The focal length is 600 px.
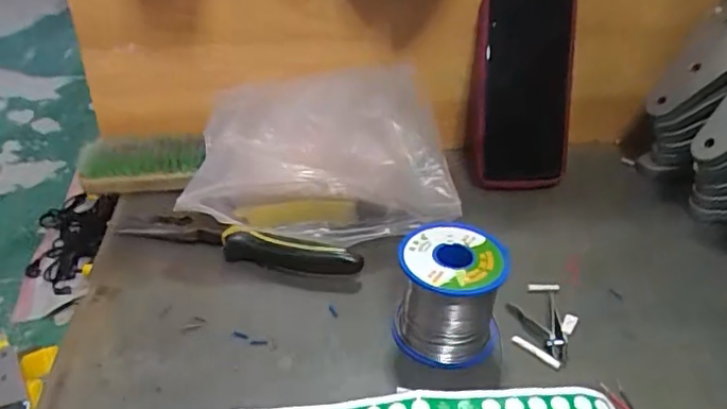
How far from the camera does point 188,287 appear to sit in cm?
42.2

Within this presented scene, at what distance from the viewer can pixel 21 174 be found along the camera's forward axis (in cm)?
214.7

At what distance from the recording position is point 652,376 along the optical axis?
0.372 m

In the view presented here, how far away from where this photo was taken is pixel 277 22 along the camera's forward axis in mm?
528

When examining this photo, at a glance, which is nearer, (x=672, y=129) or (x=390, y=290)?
(x=390, y=290)

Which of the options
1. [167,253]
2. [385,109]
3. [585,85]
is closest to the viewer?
[167,253]

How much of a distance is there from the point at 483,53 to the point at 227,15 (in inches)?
8.89

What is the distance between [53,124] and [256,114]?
2.304 metres

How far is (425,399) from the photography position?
0.332 meters

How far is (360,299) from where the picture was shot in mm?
425

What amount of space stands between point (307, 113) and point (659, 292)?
29.8 cm

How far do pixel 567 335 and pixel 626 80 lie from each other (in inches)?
12.92

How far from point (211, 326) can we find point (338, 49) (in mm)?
276

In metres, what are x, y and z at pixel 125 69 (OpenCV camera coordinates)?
(-0.203, -0.115, 0.514)

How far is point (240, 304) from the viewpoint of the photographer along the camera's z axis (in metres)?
0.409

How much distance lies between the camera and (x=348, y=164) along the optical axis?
45.6 centimetres

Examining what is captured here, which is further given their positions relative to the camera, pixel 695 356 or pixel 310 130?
pixel 310 130

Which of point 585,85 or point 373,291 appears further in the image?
point 585,85

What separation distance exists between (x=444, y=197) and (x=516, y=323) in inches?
4.51

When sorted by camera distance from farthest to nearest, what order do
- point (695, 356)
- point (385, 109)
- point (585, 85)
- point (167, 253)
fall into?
point (585, 85)
point (385, 109)
point (167, 253)
point (695, 356)

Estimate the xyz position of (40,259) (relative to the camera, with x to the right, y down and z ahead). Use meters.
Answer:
(-0.914, 0.156, 1.697)

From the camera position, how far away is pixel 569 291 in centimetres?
43.5

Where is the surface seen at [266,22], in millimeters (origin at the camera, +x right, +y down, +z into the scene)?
(-85, -160, 534)
